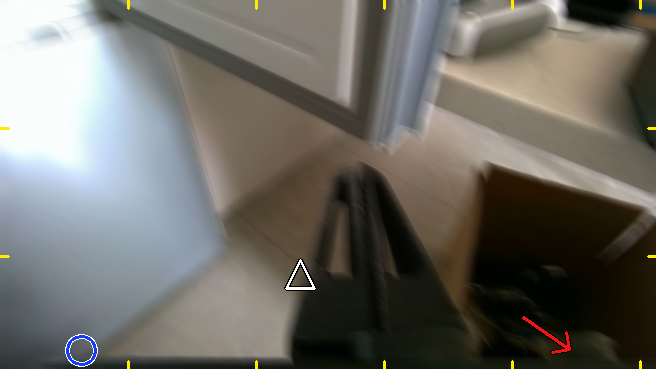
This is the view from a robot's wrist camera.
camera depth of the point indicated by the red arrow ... 701 millimeters
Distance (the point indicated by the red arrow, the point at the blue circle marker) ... 1180 millimeters
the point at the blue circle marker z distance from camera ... 865 millimeters
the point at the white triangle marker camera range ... 1124 millimeters
